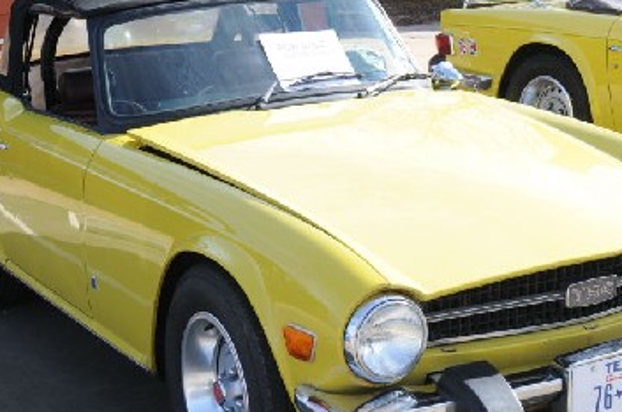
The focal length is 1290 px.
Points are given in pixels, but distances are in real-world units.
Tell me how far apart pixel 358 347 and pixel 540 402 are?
1.73 feet

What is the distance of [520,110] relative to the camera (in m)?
4.95

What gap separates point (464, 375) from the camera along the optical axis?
332 cm

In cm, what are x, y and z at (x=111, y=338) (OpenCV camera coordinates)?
(-69, 46, 448)

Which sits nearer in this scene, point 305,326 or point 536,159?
point 305,326

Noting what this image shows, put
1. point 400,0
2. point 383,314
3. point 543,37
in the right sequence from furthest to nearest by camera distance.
point 400,0, point 543,37, point 383,314

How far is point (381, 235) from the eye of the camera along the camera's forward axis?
354cm

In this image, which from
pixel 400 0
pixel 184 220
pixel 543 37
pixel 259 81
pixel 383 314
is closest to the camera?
pixel 383 314

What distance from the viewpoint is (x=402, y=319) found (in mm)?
3274

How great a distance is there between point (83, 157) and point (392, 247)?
5.05 ft

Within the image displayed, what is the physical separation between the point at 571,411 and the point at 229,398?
1.05 m

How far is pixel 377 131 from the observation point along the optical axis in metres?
4.44

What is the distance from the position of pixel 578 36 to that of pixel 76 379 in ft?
13.1

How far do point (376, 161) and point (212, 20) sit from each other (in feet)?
3.60

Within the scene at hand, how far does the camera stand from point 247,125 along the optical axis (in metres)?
4.47

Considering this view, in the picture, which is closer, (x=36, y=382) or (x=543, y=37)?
(x=36, y=382)

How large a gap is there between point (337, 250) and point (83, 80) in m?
2.17

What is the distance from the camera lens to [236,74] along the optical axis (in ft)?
15.6

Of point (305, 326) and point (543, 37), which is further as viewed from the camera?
point (543, 37)

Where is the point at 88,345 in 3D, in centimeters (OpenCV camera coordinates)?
(-94, 59, 548)

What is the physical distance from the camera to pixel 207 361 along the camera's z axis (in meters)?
3.92

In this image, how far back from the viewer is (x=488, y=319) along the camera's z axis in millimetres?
3489

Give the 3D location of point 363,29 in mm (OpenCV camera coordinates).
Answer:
(208, -696, 5090)
